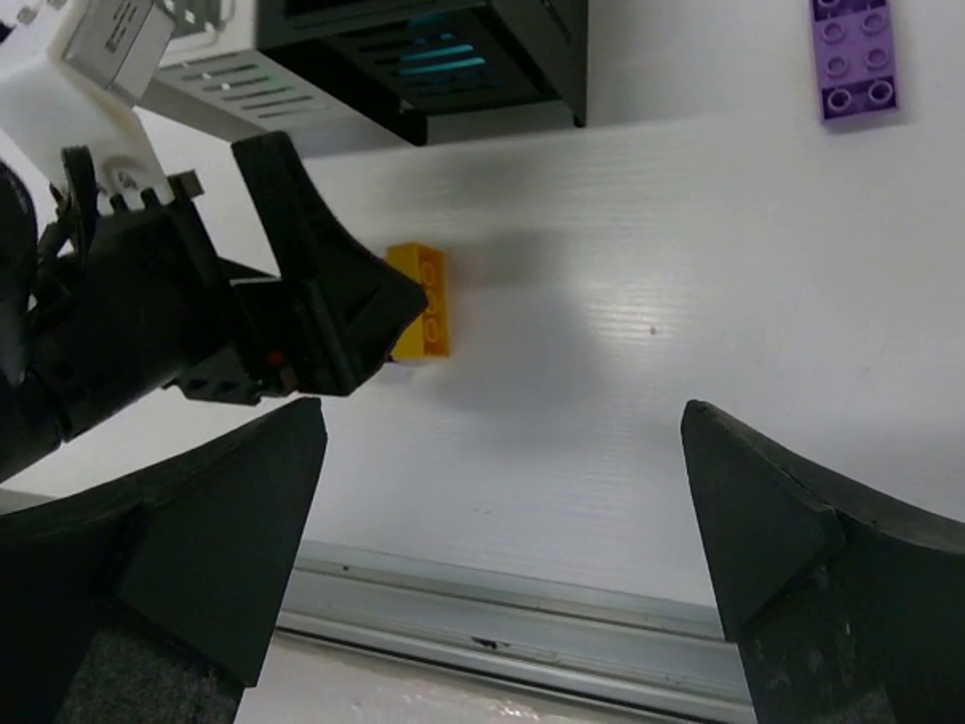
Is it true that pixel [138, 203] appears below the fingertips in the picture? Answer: No.
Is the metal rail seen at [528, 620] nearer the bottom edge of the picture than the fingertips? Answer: Yes.
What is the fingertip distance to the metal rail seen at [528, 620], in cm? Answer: 24.4 centimeters away.
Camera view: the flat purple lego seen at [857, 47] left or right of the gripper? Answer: Looks like right.
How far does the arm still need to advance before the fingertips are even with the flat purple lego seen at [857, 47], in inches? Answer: Approximately 7.7 inches.
